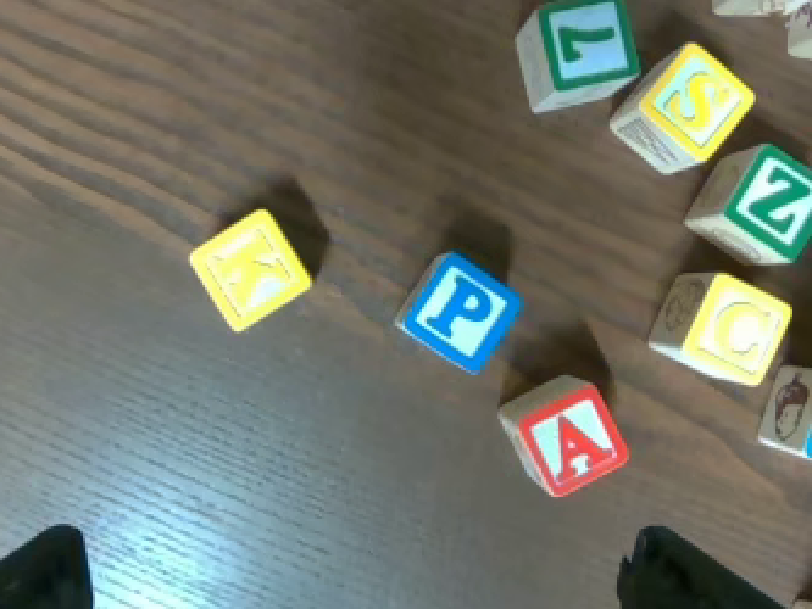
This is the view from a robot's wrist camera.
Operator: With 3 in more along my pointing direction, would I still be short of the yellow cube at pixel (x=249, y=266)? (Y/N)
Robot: Y
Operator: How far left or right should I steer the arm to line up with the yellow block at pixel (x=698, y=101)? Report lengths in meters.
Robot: 0.117 m to the right
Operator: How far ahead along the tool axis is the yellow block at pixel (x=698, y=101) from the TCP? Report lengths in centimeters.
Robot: About 19.4 cm
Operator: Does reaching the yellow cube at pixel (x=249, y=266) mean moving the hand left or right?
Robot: Left
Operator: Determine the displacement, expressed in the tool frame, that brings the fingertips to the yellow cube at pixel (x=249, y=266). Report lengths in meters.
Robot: 0.032 m to the left, then 0.034 m down, then 0.165 m forward
